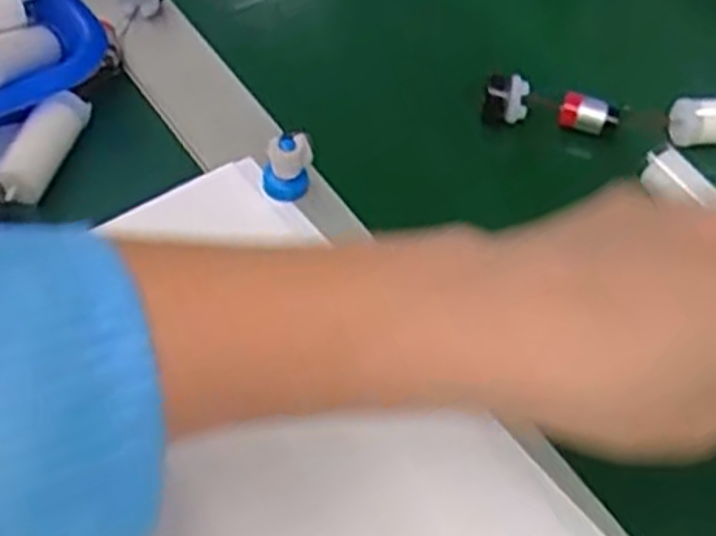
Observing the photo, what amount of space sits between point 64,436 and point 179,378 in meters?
0.034

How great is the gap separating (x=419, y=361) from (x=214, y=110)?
0.253 metres

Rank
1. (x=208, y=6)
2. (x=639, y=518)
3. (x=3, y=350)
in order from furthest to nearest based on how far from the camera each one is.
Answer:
(x=208, y=6), (x=639, y=518), (x=3, y=350)

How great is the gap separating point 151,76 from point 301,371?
0.816 feet

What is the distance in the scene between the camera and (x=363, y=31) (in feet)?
2.752

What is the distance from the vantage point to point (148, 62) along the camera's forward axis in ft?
1.502

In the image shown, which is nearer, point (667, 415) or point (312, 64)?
point (667, 415)

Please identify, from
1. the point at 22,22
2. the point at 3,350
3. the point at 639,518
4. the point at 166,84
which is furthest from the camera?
the point at 639,518

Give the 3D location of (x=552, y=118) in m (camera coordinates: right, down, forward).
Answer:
(0.090, -0.069, 0.448)

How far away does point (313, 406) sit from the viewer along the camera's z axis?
255 mm

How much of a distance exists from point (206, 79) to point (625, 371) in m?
0.287

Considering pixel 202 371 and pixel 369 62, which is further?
pixel 369 62

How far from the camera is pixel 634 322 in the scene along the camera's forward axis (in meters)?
0.245

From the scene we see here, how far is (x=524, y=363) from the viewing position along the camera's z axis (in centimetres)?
24.7

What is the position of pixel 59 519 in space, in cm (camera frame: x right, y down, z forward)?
(-7.3, 6.2, 23.8)

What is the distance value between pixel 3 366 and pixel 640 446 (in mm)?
166

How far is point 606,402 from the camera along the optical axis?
25.1 centimetres

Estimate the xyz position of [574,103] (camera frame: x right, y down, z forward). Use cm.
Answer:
(9.9, -7.5, 44.2)

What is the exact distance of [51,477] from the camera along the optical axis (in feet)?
0.760

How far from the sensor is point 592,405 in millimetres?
251

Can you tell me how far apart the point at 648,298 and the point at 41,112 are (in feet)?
0.844

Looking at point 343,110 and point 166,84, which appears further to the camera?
point 343,110

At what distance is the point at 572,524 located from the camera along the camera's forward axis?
1.015ft
